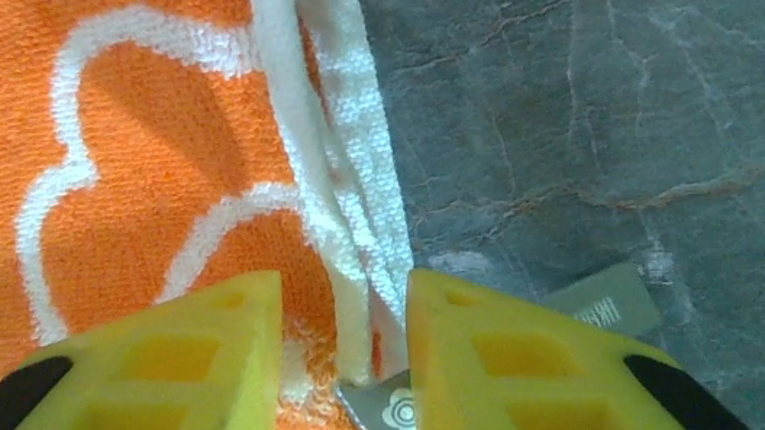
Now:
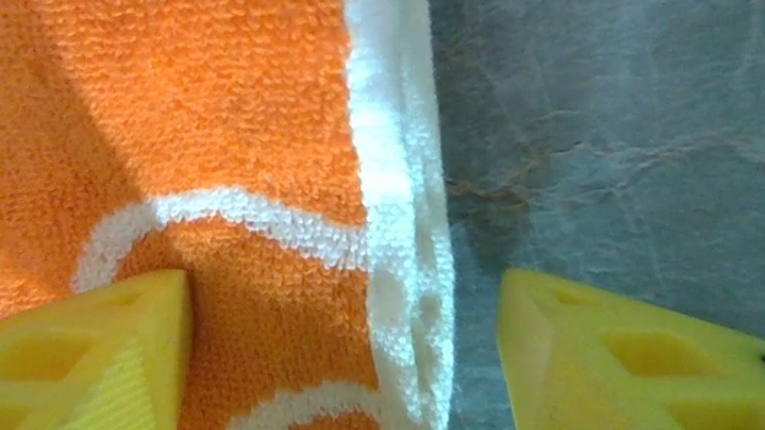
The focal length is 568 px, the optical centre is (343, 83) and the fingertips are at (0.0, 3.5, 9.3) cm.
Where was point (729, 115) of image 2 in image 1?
[567, 169]
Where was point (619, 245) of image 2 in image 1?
[501, 278]
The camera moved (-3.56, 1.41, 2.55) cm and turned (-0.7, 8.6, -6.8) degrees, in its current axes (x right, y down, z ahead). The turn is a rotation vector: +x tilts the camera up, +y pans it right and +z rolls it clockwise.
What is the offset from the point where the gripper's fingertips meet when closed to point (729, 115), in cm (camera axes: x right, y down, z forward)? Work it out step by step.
Match in image 1: (567, 169)
Lens distortion: small
Corrected for the turn = (567, 169) rotated by (0.7, -8.6, 6.8) degrees = (463, 178)
Parallax in x = 463 - 729 = -266 px
Pixels from centre = 463 - 343 = 120 px
Depth = (focal length * move right - pixels from centre * move ahead) / parallax = (568 * (-3.56) - 120 * 2.55) / (-266) = (-2022.08 - 306) / (-266) = -2328.08 / (-266) = 8.8 cm
Right of the camera = (x - centre x) * depth / focal length = (729 - 343) * 8.8 / 568 = 6.0 cm
Down from the camera = (y - centre y) * depth / focal length = (115 - 83) * 8.8 / 568 = 0.5 cm
Offset = (right, down, depth) - fingertips = (6.0, 0.5, 8.8) - (0.0, 3.5, 9.3) = (6.0, -3.0, -0.5) cm
Between the fingers? no
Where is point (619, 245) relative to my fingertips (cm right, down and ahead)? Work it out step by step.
Match in image 1: (501, 278)
Lens distortion: small
Corrected for the turn = (501, 278) rotated by (0.7, -8.6, 6.8) degrees = (389, 277)
Parallax in x = 389 - 619 = -230 px
Pixels from centre = 389 - 343 = 46 px
Depth = (focal length * move right - pixels from centre * move ahead) / parallax = (568 * (-3.56) - 46 * 2.55) / (-230) = (-2022.08 - 117.3) / (-230) = -2139.38 / (-230) = 9.3 cm
Right of the camera = (x - centre x) * depth / focal length = (619 - 343) * 9.3 / 568 = 4.5 cm
Down from the camera = (y - centre y) * depth / focal length = (245 - 83) * 9.3 / 568 = 2.7 cm
Offset = (right, down, depth) - fingertips = (4.5, 2.7, 9.3) - (0.0, 3.5, 9.3) = (4.5, -0.8, 0.0) cm
Between the fingers? maybe
